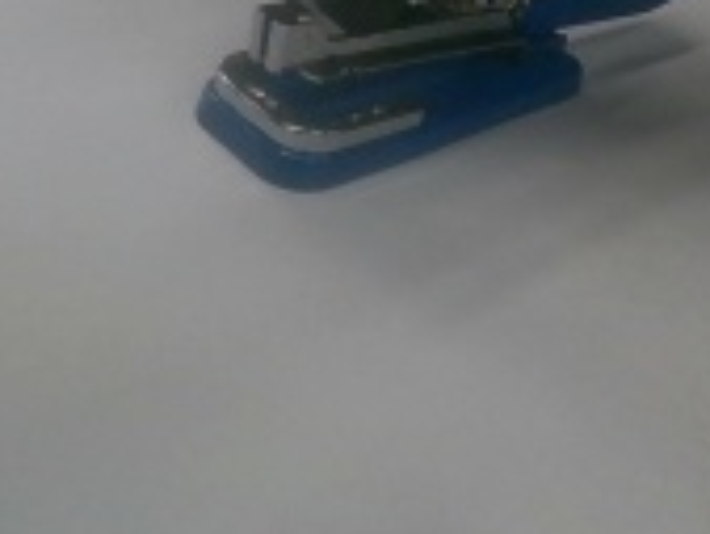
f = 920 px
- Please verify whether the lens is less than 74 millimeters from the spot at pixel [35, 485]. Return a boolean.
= False
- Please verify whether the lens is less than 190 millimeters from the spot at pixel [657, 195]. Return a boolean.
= False
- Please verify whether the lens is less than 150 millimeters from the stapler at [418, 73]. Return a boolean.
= False
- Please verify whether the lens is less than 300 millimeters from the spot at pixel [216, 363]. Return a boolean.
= True
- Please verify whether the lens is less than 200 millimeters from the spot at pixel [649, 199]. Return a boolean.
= False
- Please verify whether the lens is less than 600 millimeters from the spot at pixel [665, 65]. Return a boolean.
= True
